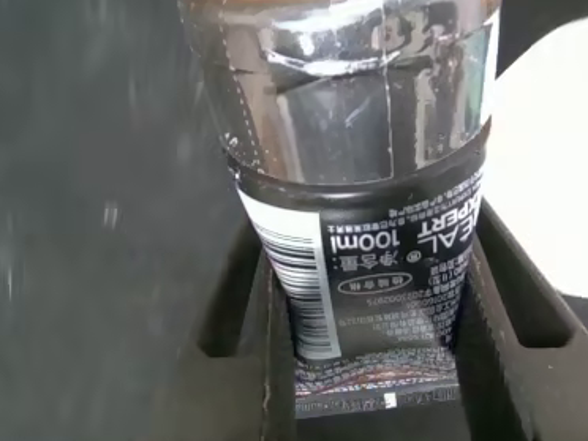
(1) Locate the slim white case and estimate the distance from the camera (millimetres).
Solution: This image doesn't seem to have a slim white case in it.
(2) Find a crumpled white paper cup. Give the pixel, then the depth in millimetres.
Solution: I can't spot any crumpled white paper cup.
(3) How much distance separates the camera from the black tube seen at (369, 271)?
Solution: about 85 millimetres
